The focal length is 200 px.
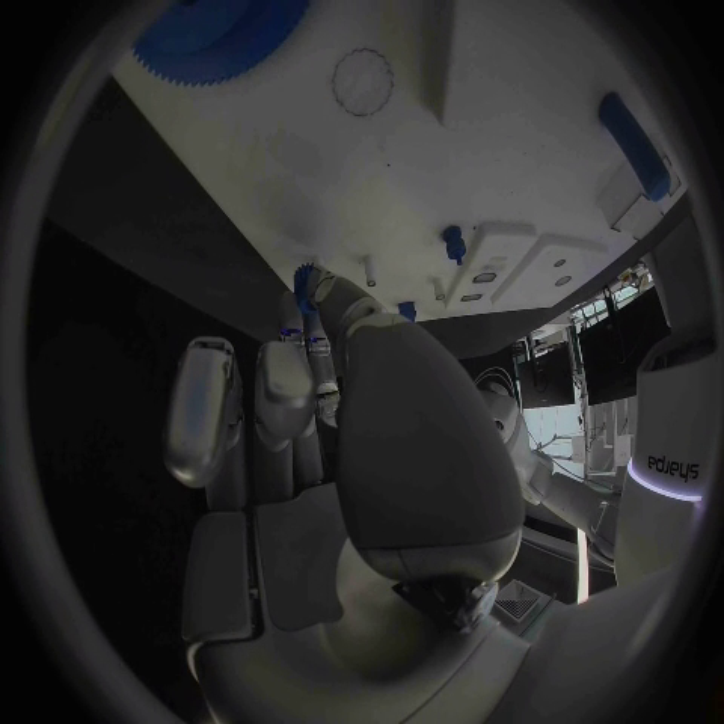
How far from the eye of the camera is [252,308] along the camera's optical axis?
0.668 feet

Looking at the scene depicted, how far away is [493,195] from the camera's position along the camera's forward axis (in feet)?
0.304

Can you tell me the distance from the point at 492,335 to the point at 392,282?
0.343 m

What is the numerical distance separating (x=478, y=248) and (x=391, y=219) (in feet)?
0.237

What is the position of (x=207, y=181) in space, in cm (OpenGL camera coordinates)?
(-7.6, 7.3, -7.0)

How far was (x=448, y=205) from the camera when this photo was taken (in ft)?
0.344

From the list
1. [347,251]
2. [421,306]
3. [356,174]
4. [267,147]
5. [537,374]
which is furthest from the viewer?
[537,374]

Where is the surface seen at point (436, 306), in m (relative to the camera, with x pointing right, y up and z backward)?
(0.100, 0.054, -0.242)

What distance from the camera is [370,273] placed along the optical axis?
0.486 ft

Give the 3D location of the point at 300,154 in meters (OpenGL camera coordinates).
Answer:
(-0.026, 0.076, -0.072)

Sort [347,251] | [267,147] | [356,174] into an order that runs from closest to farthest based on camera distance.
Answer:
1. [267,147]
2. [356,174]
3. [347,251]

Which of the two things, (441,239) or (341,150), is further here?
(441,239)

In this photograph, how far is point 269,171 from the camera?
7.6cm

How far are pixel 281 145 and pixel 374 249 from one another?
88 millimetres

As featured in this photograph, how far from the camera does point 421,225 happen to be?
12.0 cm

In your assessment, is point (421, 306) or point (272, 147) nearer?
point (272, 147)

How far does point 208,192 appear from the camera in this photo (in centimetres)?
7.5

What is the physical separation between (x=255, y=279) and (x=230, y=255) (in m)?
0.034

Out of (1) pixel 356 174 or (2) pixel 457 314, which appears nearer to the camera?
(1) pixel 356 174

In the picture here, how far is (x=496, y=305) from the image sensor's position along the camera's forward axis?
8.97 inches

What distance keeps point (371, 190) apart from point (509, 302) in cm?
23.3

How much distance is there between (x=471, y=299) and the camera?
0.206m
